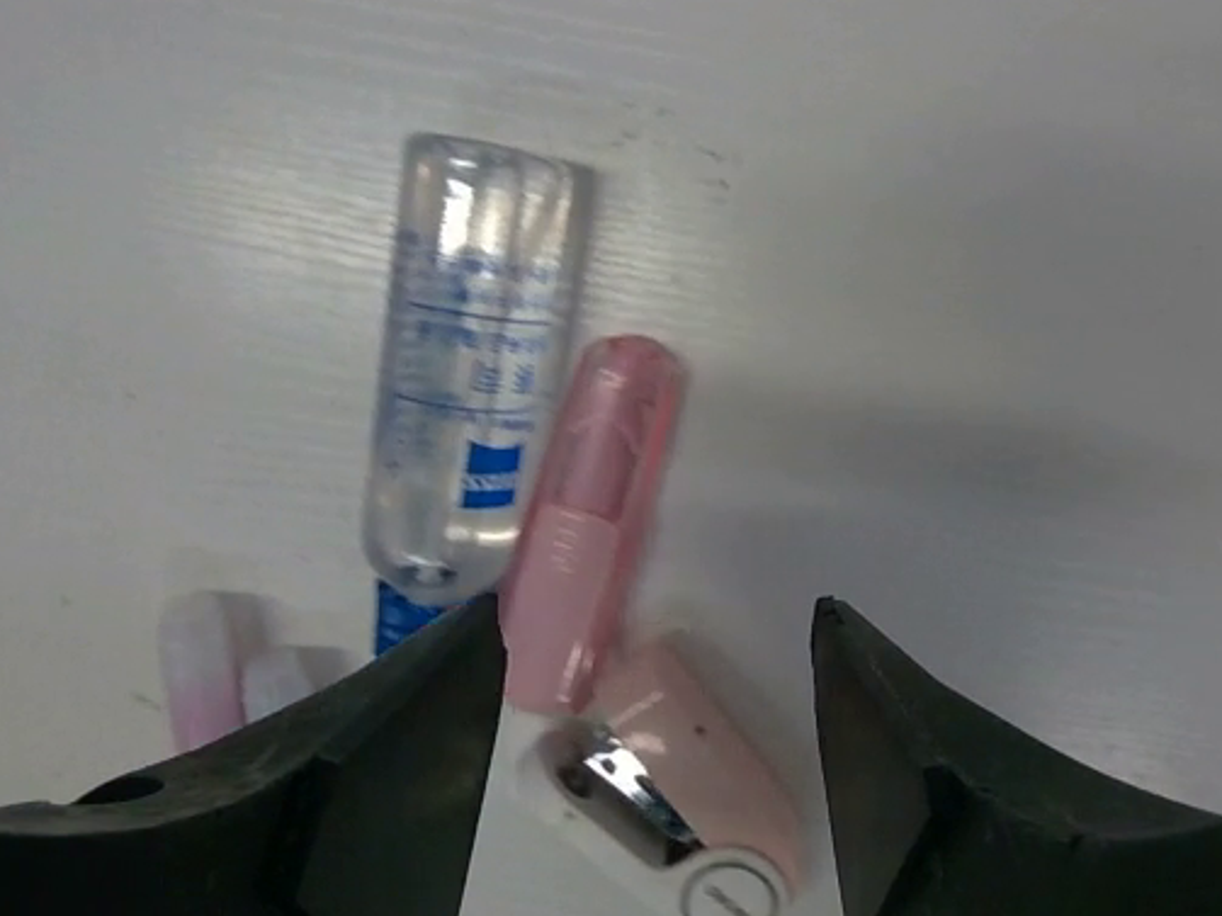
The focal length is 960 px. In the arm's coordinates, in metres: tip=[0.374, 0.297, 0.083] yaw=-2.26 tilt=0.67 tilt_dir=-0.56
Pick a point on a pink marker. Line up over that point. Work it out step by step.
Pink marker: pixel (598, 484)
Going straight down, the gripper lands at: (697, 528)
Gap right in the image: about -0.020 m
Gap up in the image: about 0.011 m
Image right, in the arm's axes = (cos(yaw), sin(yaw)) = (cos(-2.26), sin(-2.26)) = (-0.636, -0.772)
Image up, in the arm's axes = (-sin(yaw), cos(yaw)) = (0.772, -0.636)
Move = gap right * image right + gap up * image up = -0.020 * (-0.636, -0.772) + 0.011 * (0.772, -0.636) = (0.021, 0.008) m
Goal = tip + move = (0.374, 0.297) + (0.021, 0.008) = (0.395, 0.305) m
Distance to move = sqrt(0.021^2 + 0.008^2) = 0.022 m
Lined up to begin with (within 0.02 m)? 0.022 >= 0.02, so no
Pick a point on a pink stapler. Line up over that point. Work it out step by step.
Pink stapler: pixel (652, 781)
Going straight down, the gripper lands at: (697, 528)
Gap right in the image: about -0.007 m
Gap up in the image: about -0.051 m
Image right, in the arm's axes = (cos(yaw), sin(yaw)) = (cos(-2.26), sin(-2.26)) = (-0.636, -0.772)
Image up, in the arm's axes = (-sin(yaw), cos(yaw)) = (0.772, -0.636)
Move = gap right * image right + gap up * image up = -0.007 * (-0.636, -0.772) + (-0.051) * (0.772, -0.636) = (-0.035, 0.038) m
Goal = tip + move = (0.374, 0.297) + (-0.035, 0.038) = (0.339, 0.335) m
Distance to move = sqrt((-0.035)^2 + 0.038^2) = 0.052 m
Lined up to begin with (within 0.02 m)? 0.052 >= 0.02, so no
